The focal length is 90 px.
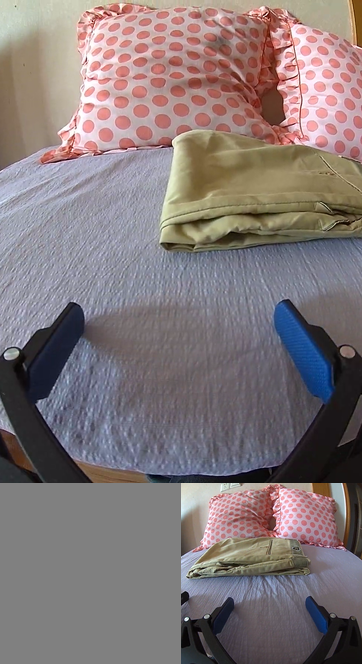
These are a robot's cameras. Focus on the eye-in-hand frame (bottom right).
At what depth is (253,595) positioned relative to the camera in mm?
123

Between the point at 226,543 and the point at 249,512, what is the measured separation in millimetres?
268

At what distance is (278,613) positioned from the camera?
0.10 metres

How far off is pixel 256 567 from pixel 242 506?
0.45m

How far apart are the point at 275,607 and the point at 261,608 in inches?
0.69

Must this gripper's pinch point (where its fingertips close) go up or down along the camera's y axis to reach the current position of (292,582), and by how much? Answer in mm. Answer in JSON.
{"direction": "up", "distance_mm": 22}

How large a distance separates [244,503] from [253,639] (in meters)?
0.57

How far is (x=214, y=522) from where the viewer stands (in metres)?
0.36

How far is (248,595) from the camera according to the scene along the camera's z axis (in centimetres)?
12.4

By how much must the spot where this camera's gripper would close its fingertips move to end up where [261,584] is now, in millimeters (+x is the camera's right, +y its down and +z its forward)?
(-16, -18, 16)

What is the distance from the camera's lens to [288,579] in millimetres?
155

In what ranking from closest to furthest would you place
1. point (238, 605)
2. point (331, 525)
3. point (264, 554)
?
1. point (238, 605)
2. point (264, 554)
3. point (331, 525)

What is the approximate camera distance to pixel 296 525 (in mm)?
351

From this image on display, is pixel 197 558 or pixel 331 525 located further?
pixel 331 525

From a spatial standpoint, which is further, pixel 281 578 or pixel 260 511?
pixel 260 511

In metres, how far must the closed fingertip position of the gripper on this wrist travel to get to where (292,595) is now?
0.03

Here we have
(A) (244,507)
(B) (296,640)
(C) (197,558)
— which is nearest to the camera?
(B) (296,640)

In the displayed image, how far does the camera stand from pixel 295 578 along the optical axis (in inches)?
6.24

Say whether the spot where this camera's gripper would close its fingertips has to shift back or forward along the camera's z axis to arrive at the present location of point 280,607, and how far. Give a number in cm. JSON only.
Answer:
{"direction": "back", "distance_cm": 2.2}

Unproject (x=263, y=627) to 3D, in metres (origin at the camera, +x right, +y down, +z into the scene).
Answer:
(-0.008, 0.062, 0.083)

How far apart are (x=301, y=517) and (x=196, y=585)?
0.47m

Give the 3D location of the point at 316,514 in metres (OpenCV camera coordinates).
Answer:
(0.228, -0.296, 0.315)

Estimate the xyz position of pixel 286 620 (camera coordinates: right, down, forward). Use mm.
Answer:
(17, 56, 91)

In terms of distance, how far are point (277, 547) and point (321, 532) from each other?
0.927ft

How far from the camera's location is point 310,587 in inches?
5.36

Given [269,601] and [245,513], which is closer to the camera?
[269,601]

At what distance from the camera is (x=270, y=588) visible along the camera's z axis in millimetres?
137
